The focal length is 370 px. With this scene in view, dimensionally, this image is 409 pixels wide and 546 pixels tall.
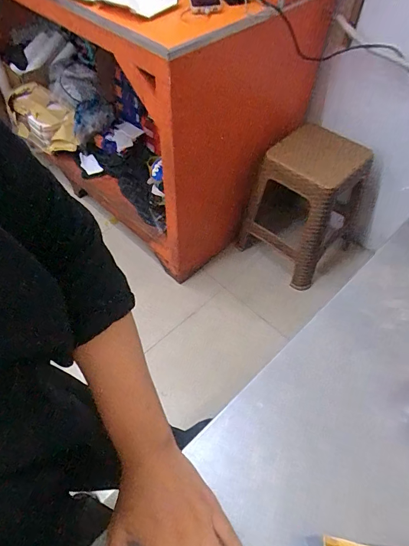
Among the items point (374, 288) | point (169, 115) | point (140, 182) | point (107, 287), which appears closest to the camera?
point (107, 287)

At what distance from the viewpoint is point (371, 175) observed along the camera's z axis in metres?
1.37

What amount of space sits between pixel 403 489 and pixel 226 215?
144.0 centimetres

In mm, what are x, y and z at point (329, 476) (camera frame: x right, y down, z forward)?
(123, 201, 364)

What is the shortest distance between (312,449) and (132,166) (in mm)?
1624

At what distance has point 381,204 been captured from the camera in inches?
57.44

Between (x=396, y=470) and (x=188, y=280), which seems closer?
(x=396, y=470)

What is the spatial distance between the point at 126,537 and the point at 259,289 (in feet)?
4.31

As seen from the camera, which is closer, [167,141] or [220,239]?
[167,141]

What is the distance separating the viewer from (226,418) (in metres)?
0.38

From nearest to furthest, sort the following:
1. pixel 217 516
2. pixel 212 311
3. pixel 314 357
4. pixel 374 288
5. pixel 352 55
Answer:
pixel 217 516
pixel 314 357
pixel 374 288
pixel 352 55
pixel 212 311

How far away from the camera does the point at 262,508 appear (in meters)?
0.34

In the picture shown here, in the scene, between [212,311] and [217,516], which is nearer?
[217,516]

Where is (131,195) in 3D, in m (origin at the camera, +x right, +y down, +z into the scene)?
(-0.338, -0.358, 1.728)

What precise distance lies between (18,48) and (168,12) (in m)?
1.53

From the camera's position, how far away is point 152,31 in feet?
3.16

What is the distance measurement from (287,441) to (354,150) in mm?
1212

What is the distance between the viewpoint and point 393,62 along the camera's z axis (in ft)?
3.81

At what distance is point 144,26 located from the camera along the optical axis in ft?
3.16

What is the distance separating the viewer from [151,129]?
5.964 feet

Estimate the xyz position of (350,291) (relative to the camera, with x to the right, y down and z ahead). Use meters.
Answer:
(0.187, 0.024, 0.485)

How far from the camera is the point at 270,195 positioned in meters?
1.47

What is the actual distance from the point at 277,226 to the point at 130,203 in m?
0.62
